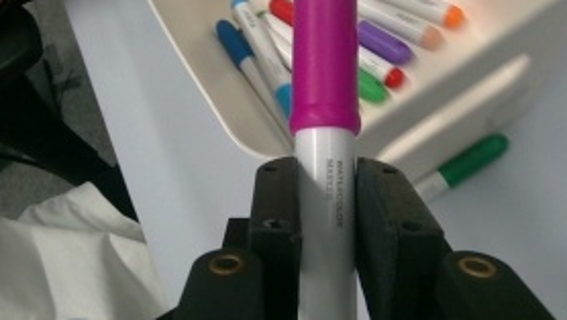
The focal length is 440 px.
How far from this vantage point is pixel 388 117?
17.0 cm

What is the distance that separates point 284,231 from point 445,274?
0.088 feet

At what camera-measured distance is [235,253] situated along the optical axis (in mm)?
75

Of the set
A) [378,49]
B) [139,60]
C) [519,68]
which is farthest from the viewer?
[139,60]

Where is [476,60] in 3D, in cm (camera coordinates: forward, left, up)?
(16.7, -7.3, 3.8)

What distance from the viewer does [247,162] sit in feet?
1.151

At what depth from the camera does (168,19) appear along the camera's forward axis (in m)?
0.235

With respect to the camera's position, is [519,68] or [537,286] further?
[537,286]

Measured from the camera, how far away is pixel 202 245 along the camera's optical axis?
0.343m

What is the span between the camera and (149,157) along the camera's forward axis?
0.383 metres

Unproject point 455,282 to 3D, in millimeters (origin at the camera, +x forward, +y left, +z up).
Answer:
(66, -26, -18)

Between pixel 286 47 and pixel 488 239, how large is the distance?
0.197m

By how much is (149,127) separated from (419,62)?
23.2 cm

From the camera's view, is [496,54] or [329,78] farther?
[496,54]

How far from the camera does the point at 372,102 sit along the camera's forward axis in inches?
12.43

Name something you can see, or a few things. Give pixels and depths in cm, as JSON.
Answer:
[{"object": "magenta-capped marker", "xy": [323, 47], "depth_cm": 11.3}, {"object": "green-capped marker", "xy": [466, 164], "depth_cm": 28.2}]

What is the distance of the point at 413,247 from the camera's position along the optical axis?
0.075 metres

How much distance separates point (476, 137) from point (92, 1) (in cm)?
40.5
